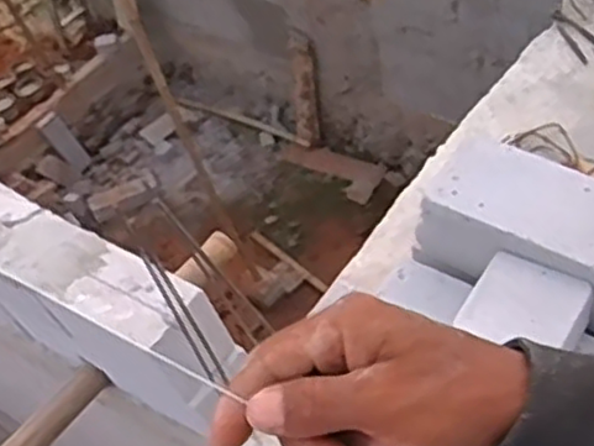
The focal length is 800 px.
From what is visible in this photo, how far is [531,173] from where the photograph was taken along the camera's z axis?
1.459m

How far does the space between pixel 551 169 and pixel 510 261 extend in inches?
8.11

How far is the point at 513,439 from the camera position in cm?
30.7

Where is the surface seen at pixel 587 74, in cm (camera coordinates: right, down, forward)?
(76.0, -39.4, 203.3)

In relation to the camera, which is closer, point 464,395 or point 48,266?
point 464,395

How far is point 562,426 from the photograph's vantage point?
1.013 ft

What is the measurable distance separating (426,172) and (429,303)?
48.1 centimetres

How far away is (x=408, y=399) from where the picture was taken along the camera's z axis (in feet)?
0.994

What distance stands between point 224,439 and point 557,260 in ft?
3.702

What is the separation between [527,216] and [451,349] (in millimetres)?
1130

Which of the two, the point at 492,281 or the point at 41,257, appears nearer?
the point at 492,281

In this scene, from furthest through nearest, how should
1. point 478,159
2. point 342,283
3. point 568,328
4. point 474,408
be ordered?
point 342,283 > point 478,159 > point 568,328 > point 474,408

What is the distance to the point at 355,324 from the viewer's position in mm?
325

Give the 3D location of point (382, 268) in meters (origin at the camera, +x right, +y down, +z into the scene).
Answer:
(0.190, 0.100, 1.757)

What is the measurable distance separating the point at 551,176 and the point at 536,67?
0.752m

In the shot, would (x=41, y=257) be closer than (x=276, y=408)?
No

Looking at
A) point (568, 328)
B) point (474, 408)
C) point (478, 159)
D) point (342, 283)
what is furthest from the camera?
point (342, 283)

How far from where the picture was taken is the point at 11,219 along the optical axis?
1666mm

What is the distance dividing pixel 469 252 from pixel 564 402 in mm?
1226

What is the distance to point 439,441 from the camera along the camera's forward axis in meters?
0.303

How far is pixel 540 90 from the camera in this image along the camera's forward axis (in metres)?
2.038

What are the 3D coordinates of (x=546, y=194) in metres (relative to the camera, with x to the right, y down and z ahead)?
(0.454, -0.055, 1.411)

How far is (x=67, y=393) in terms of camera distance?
1780mm
